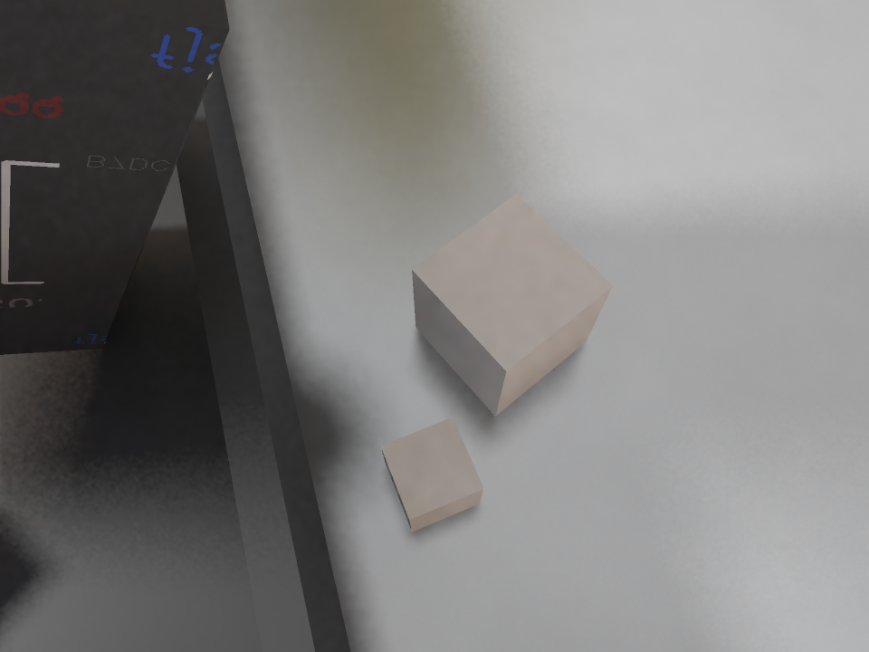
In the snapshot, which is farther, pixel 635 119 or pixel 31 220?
pixel 635 119

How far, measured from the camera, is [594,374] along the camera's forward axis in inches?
10.83

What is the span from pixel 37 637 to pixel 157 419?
7.9 cm

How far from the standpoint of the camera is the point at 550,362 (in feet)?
0.865

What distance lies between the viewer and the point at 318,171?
314mm

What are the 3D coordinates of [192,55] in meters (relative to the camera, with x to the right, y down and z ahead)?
(-0.043, -0.048, 0.128)

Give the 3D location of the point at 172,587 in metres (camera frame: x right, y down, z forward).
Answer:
(-0.088, 0.087, 0.241)

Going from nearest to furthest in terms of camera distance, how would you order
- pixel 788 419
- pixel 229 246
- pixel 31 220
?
pixel 31 220
pixel 229 246
pixel 788 419

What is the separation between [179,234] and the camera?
0.977ft

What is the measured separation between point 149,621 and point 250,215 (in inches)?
6.04

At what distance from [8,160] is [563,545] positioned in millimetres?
199

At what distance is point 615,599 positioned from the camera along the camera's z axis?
242 mm

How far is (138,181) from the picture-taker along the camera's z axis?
0.542ft

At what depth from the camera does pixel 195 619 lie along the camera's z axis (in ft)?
0.778

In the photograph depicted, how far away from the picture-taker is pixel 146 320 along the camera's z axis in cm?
28.2

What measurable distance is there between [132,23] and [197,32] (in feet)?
0.034

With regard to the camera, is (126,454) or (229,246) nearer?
(229,246)

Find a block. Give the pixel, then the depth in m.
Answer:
[433,474], 0.234 m
